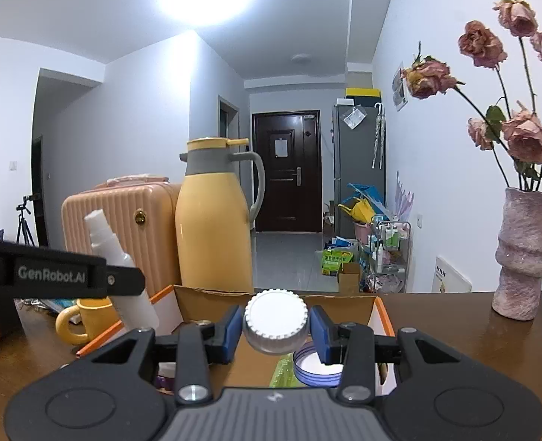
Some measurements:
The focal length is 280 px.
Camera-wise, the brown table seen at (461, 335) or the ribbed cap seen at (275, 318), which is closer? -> ribbed cap
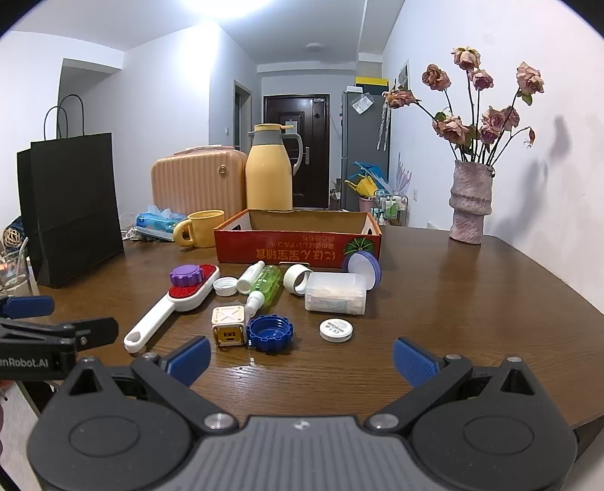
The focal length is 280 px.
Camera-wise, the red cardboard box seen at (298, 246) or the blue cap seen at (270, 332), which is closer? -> blue cap
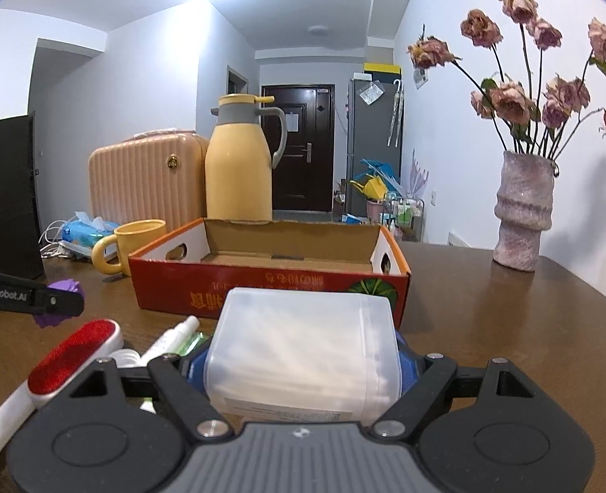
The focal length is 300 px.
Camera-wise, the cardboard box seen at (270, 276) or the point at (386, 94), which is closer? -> cardboard box seen at (270, 276)
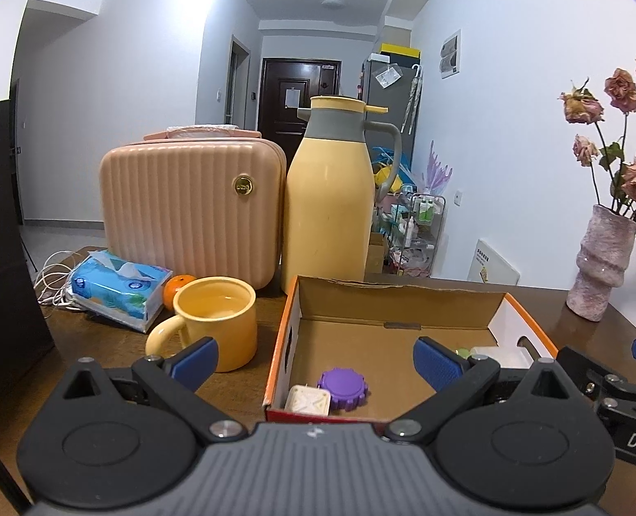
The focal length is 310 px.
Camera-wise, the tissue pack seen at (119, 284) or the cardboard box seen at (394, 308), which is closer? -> tissue pack
